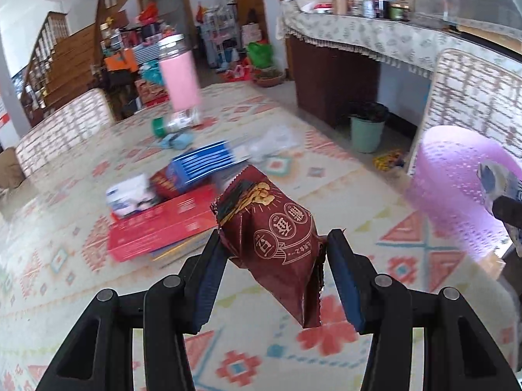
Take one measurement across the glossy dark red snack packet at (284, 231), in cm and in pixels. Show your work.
Physical span ~ 4.1 cm
Endpoints: (248, 271), (306, 209)
Span in the image = sqrt((306 - 248)**2 + (271 - 209)**2) = 85 px
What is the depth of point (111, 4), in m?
2.826
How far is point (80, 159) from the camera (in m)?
0.453
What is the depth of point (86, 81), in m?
2.414
